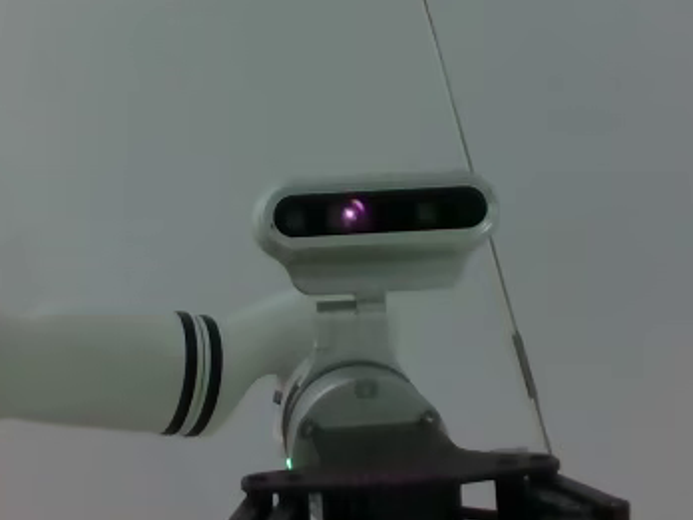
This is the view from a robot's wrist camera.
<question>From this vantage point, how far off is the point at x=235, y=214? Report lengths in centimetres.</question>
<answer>83.4 cm</answer>
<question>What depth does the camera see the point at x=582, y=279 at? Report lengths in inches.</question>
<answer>33.1 in</answer>
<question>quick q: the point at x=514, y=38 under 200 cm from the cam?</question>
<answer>yes</answer>
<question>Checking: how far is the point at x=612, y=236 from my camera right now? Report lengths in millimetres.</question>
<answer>840 mm</answer>
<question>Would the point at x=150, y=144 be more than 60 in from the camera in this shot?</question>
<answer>no</answer>
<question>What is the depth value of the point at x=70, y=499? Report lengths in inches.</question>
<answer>33.1 in</answer>
